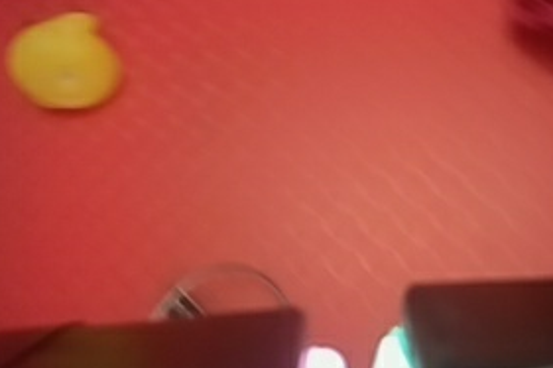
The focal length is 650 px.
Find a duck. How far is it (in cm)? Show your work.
Location: (65, 61)
Edges: (20, 87), (108, 43)
Apparent span = √((108 - 20)² + (87 - 43)²) = 98 px
True span ≈ 3.3 cm
Depth = focal length × true span / apparent span = 650 × 3.3 / 98 = 21.9 cm
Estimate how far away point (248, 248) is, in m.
0.205
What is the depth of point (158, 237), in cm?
20.6
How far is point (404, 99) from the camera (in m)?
0.216
